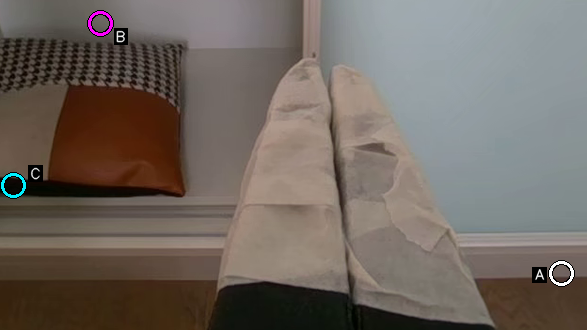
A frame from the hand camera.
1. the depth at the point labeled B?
1298 millimeters.
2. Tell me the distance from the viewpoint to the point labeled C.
922 millimeters.
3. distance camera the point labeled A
988 millimeters.
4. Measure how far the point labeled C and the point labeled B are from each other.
509 millimeters.
